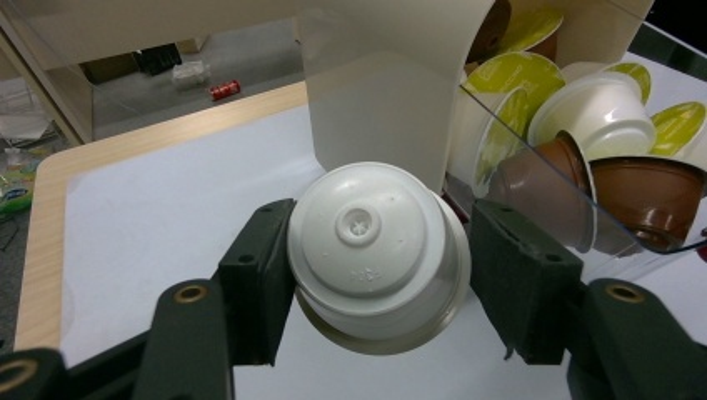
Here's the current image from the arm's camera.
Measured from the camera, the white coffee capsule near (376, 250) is 0.080 m away.
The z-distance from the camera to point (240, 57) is 2.089 m.
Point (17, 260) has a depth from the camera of 1.162 m.
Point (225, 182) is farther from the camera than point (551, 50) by 0.144 m.
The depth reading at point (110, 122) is 1.662 m.
